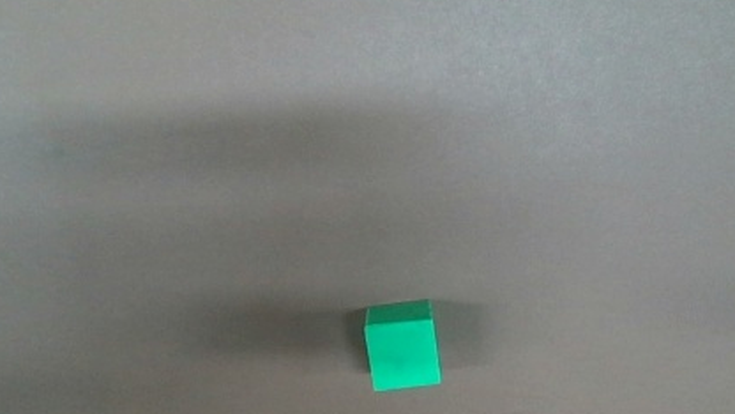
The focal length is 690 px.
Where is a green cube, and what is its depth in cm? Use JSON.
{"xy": [403, 347], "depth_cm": 35.1}
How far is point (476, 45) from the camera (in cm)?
34.2
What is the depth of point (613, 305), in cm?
37.6
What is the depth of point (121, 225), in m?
0.371
